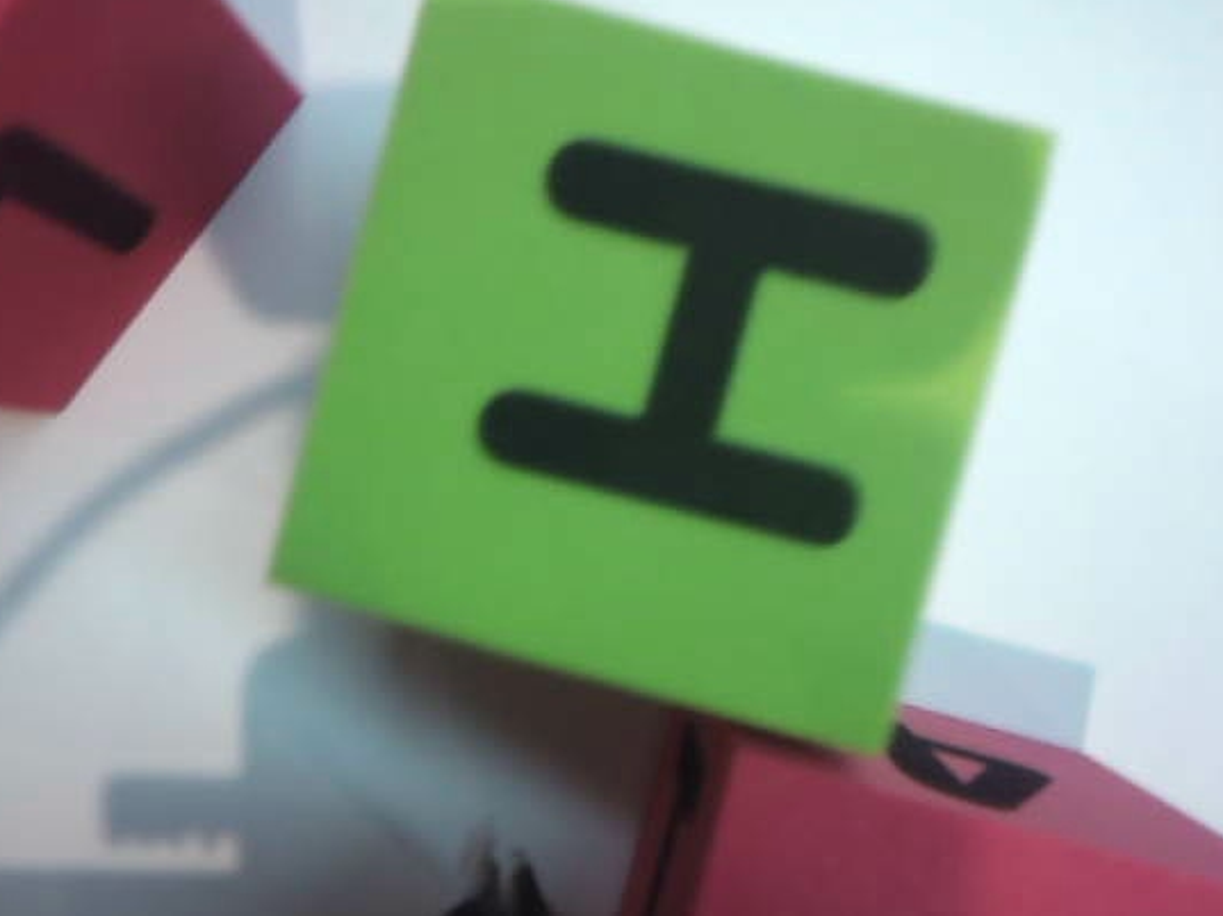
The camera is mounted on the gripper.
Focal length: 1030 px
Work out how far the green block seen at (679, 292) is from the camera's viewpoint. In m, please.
0.080 m
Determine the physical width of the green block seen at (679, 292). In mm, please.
49 mm
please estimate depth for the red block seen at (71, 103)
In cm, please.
9.7 cm
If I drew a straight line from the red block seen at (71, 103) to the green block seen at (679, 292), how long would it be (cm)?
6.1 cm
